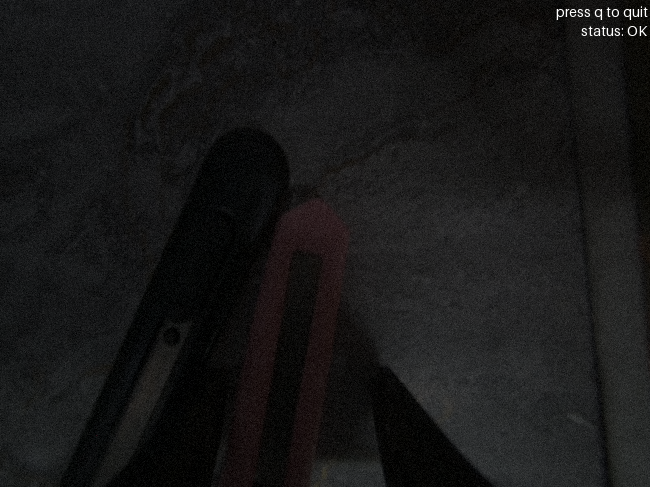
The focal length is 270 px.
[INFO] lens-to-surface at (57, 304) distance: 85 millimeters
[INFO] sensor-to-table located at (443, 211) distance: 95 millimeters
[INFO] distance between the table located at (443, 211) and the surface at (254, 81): 75 millimeters
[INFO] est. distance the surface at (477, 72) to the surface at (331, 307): 86 millimeters
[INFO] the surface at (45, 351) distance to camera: 86 millimeters
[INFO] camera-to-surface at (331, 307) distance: 86 millimeters
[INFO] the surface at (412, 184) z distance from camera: 93 millimeters
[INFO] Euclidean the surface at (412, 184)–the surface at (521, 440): 89 millimeters
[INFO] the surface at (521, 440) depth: 101 millimeters
